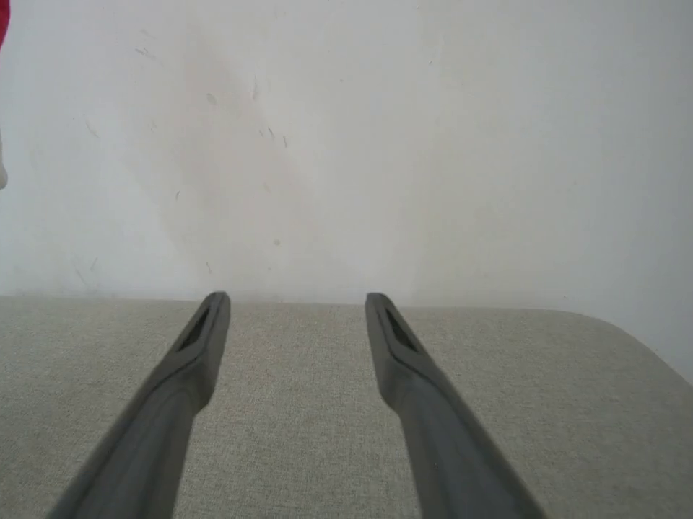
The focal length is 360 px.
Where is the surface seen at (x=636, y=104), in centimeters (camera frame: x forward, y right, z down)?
(45.9, 34.6, -18.7)

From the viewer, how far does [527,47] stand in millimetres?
436

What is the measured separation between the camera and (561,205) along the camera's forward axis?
1.694 feet

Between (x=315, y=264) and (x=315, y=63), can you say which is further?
(x=315, y=264)

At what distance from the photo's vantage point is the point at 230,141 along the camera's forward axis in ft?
1.613

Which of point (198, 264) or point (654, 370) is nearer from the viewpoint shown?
point (654, 370)

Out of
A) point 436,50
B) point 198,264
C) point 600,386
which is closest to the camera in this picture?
point 600,386

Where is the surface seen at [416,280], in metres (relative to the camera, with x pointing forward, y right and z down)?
(0.577, 0.106, 0.032)

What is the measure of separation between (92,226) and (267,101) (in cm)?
37.8

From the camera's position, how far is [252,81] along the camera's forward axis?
45.8cm

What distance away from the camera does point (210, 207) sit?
0.537 metres

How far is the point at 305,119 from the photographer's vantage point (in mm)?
477

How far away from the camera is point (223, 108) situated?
0.473 meters

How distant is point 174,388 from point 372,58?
46.9 centimetres

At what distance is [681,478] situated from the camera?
0.254 m

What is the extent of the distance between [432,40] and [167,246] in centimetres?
49.0

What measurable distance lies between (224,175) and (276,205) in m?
0.090

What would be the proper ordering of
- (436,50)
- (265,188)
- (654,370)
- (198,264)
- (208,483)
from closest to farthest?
(208,483)
(654,370)
(436,50)
(265,188)
(198,264)

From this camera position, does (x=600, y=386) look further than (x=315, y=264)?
No

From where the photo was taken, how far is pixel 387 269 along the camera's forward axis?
0.570 m

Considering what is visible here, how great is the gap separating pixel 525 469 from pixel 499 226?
13.82 inches

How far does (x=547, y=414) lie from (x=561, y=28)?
41.5 centimetres

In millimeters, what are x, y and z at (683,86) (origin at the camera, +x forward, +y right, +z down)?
(448, 396, -205)
